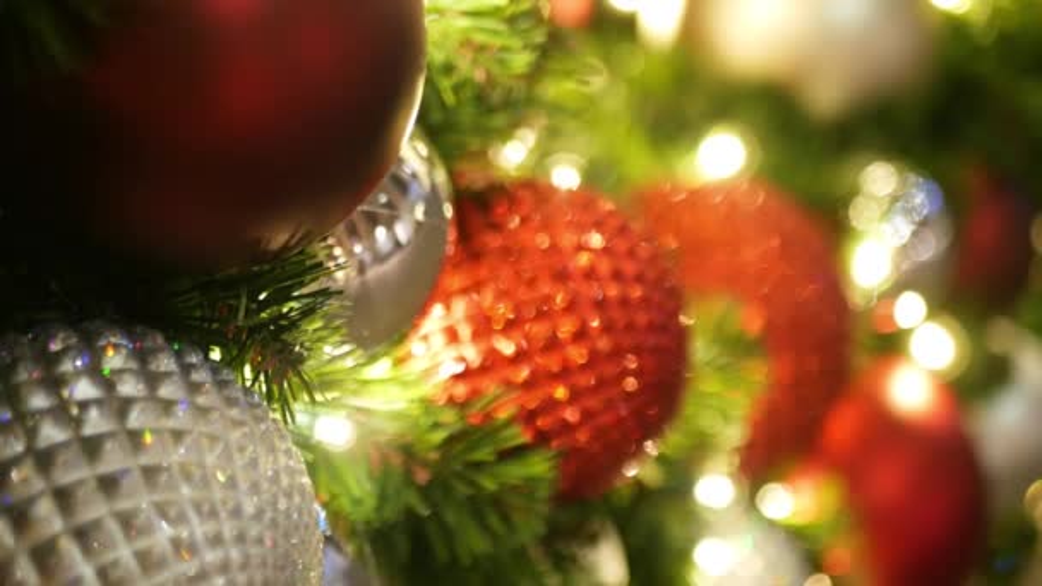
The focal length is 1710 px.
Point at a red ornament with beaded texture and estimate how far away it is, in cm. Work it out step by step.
Position in the image: (557, 328)
Edge pixels: (482, 201), (636, 454)
Apparent span = √((636 - 482)² + (454 - 201)²) = 296 px
Actual span ≈ 7.8 cm
Distance = focal length · actual span / apparent span = 1710 · 7.8 / 296 = 45.1 cm
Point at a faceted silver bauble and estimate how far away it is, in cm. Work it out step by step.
Position in the image: (393, 247)
Edge pixels: (360, 348), (427, 143)
Apparent span = √((427 - 360)² + (348 - 143)²) = 216 px
Actual span ≈ 5.4 cm
Distance = focal length · actual span / apparent span = 1710 · 5.4 / 216 = 42.8 cm
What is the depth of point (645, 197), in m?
0.57
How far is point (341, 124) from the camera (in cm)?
34.6
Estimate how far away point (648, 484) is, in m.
0.56
